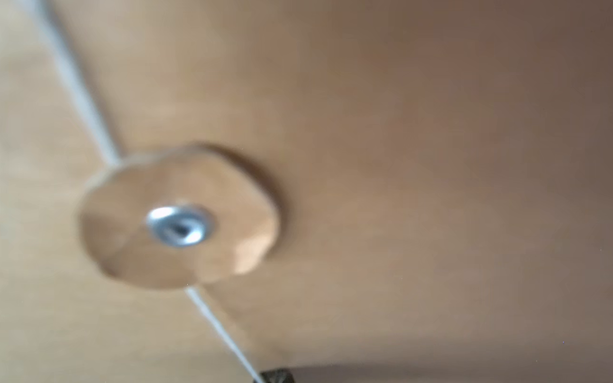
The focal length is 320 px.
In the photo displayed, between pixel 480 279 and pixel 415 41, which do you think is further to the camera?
pixel 480 279

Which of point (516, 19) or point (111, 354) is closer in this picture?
point (516, 19)

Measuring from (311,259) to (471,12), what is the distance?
0.042m

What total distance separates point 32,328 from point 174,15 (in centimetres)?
7.8

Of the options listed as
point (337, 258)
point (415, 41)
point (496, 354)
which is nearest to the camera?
point (415, 41)

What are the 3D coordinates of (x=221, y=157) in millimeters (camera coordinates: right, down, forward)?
(-12, -4, 45)

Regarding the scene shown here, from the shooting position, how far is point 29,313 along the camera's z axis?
6.4 cm

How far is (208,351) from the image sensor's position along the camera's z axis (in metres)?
0.080

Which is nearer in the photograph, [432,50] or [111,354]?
[432,50]

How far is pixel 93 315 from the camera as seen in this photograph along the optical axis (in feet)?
0.219

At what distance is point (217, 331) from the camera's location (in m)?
0.074

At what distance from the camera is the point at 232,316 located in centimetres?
7.1

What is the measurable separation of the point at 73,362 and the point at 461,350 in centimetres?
10.4

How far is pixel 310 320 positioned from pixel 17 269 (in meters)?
0.062

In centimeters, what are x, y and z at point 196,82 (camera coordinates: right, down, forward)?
(-1.4, -1.3, 4.0)

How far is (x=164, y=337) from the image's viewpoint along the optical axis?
7.5 centimetres

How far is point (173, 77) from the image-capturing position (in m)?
0.039

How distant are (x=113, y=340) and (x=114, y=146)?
0.056 m

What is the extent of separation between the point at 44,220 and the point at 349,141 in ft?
0.168

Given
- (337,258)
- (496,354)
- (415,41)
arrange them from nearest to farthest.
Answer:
(415,41)
(337,258)
(496,354)

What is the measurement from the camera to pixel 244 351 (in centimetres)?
8.1

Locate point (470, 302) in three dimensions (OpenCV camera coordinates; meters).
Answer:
(0.035, 0.022, 0.072)

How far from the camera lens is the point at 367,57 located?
0.134 feet
